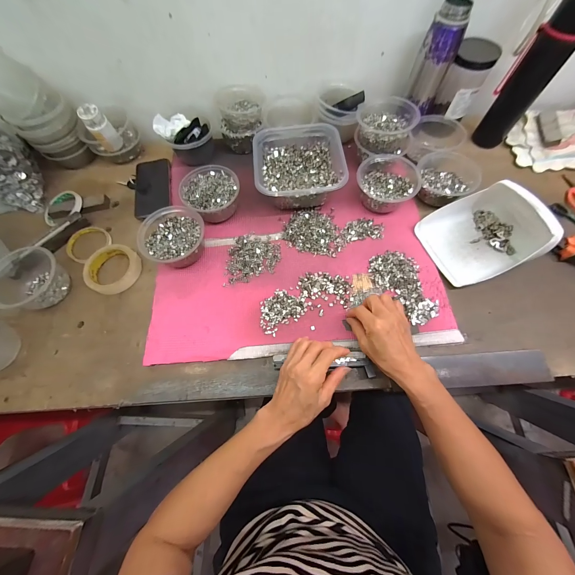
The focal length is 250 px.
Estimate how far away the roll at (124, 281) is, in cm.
48.6
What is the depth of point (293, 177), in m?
0.480
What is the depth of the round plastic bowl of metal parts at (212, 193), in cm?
51.1
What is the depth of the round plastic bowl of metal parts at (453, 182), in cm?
51.6
